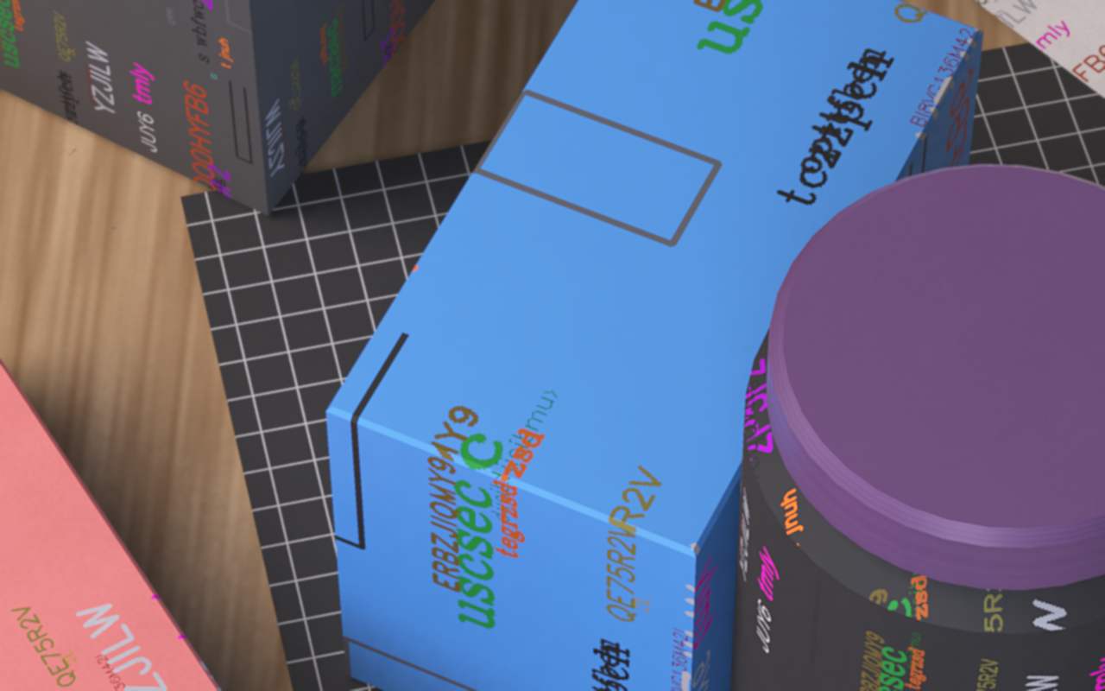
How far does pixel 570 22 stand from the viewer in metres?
0.778

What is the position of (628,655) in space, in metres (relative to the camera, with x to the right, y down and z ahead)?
(0.012, 0.050, 0.749)

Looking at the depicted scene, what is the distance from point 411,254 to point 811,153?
11.3 centimetres

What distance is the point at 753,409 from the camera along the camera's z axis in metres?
0.694

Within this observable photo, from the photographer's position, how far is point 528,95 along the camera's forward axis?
76.9 centimetres

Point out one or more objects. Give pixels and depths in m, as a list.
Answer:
- box [613,339]: 0.741 m

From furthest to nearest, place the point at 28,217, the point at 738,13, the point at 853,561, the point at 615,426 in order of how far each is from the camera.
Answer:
the point at 28,217
the point at 738,13
the point at 615,426
the point at 853,561

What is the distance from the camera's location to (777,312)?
26.88 inches

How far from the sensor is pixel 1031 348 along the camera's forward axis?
677 millimetres

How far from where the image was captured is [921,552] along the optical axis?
2.183 feet

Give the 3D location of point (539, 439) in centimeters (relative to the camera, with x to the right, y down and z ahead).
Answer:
(-0.2, 1.5, 72.9)

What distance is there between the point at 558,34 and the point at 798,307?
4.41 inches

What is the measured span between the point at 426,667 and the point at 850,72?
0.122 m

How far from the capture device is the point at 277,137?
843mm

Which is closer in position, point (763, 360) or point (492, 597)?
point (763, 360)

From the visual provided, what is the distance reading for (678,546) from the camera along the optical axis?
718mm

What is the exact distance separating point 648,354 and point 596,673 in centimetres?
5.6

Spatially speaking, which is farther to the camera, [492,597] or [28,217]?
[28,217]
